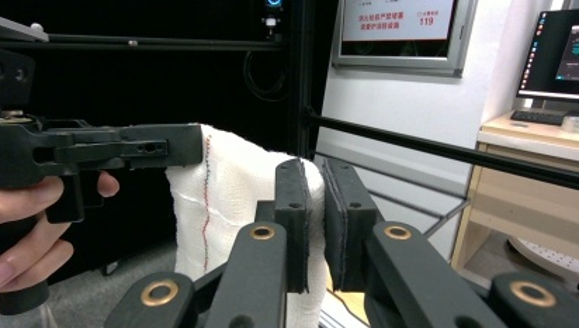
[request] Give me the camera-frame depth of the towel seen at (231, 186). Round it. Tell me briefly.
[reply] Roughly 17cm from the viewpoint.
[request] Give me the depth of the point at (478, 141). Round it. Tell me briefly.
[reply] Roughly 119cm from the viewpoint.
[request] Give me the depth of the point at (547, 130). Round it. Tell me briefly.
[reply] Roughly 112cm from the viewpoint.
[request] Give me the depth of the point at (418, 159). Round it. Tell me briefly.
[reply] Roughly 140cm from the viewpoint.
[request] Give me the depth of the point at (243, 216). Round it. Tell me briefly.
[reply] Roughly 16cm from the viewpoint.
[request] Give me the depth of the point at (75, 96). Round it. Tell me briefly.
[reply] Roughly 100cm from the viewpoint.
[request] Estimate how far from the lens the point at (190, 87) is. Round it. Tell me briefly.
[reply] It's about 126cm away.
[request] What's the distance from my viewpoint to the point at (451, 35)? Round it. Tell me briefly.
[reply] Approximately 116cm.
